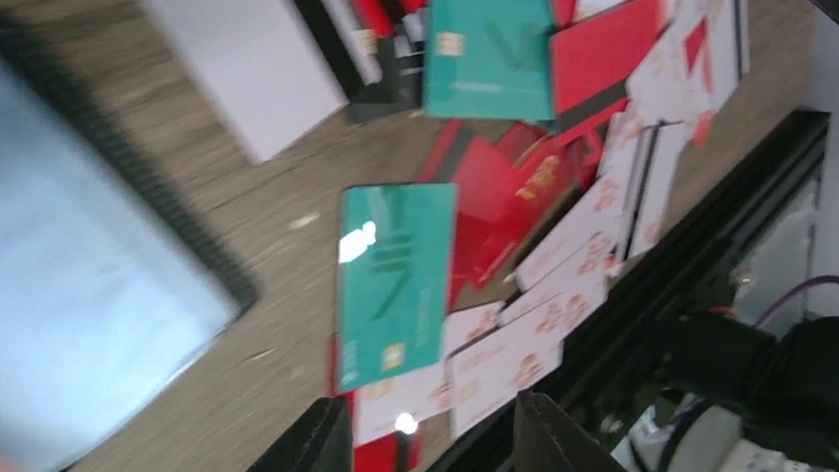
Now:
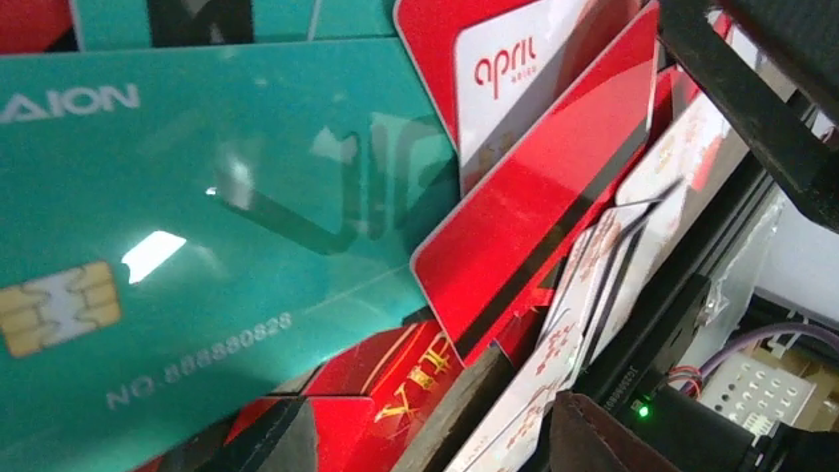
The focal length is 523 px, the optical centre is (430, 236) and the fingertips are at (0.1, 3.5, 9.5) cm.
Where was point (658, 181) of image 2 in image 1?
[664, 105]
